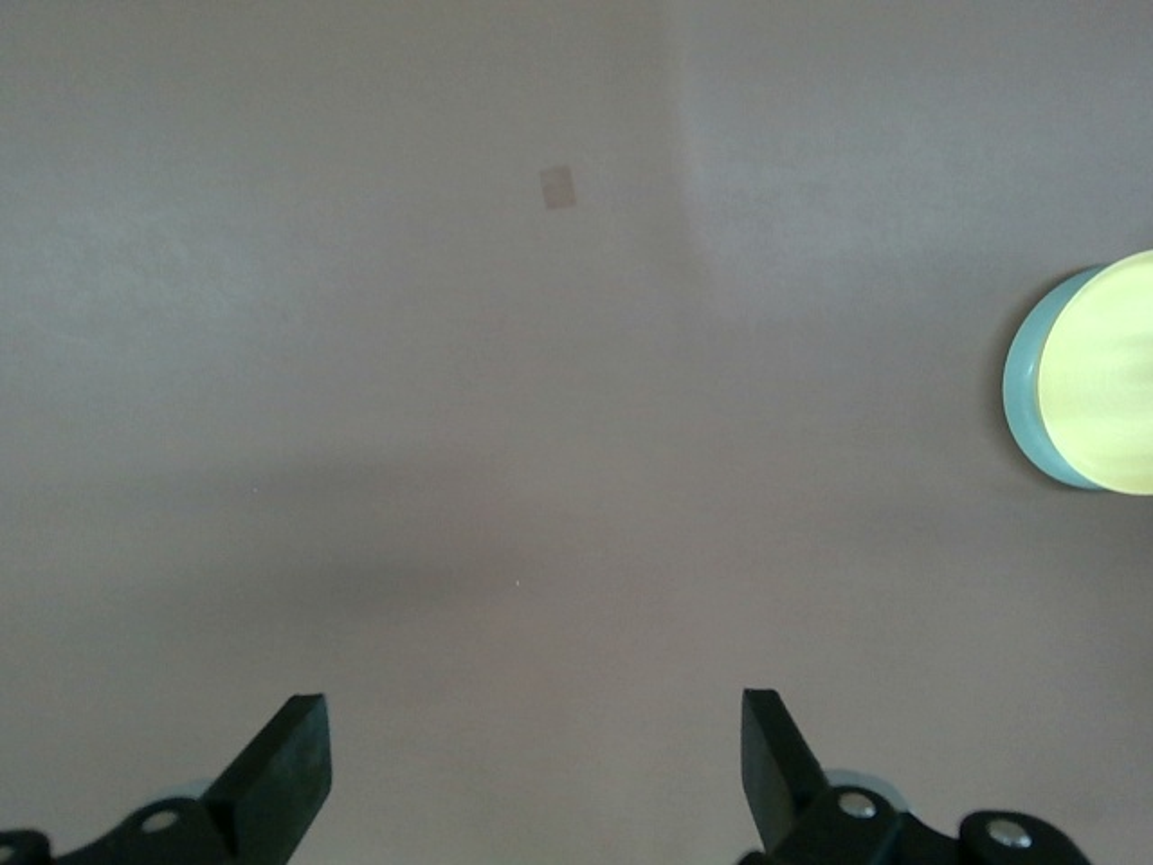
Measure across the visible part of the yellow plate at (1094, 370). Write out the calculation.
True span ≈ 15.8 cm
Edges: (1095, 276), (1095, 482)
Span in pixels = 482 - 276 = 206 px
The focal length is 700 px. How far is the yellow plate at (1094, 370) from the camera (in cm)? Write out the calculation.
Depth = focal length × true span / span in pixels = 700 × 15.8 / 206 = 53.7 cm
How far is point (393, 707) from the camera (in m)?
0.602
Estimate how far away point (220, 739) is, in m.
0.607
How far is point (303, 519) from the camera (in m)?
0.574
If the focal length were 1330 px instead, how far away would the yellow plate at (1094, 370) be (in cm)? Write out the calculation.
Depth = focal length × true span / span in pixels = 1330 × 15.8 / 206 = 102.0 cm
